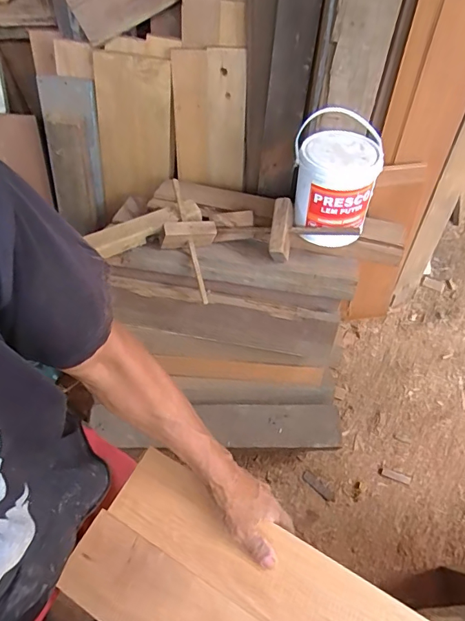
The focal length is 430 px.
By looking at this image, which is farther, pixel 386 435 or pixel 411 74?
pixel 386 435

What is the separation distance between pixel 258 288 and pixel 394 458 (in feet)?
2.307

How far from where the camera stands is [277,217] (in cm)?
101.5

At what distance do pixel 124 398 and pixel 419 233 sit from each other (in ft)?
3.721

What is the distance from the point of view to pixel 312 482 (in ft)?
4.216

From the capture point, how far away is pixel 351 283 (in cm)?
101.1

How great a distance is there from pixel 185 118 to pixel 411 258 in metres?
0.822

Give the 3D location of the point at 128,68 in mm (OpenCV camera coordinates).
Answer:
(-263, -609, 1096)

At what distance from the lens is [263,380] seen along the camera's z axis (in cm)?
121.4

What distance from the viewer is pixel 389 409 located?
1400mm

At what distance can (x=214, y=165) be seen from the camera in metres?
1.261

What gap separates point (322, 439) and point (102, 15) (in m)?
1.177

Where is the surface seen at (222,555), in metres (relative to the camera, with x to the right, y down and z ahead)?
(-0.013, 0.320, 0.567)

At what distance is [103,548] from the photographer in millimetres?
575

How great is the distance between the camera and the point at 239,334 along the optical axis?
1105 mm

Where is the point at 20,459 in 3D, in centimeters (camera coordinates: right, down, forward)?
(-18.9, 13.3, 38.7)

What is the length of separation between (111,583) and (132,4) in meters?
1.168

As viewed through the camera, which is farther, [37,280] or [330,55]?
[330,55]

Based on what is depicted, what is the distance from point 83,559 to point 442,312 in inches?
57.23

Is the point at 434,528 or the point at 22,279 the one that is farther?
the point at 434,528

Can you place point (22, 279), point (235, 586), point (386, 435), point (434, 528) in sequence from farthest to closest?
point (386, 435) → point (434, 528) → point (235, 586) → point (22, 279)

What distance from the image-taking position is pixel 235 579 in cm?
55.4

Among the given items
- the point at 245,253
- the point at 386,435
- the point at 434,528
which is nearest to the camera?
the point at 245,253
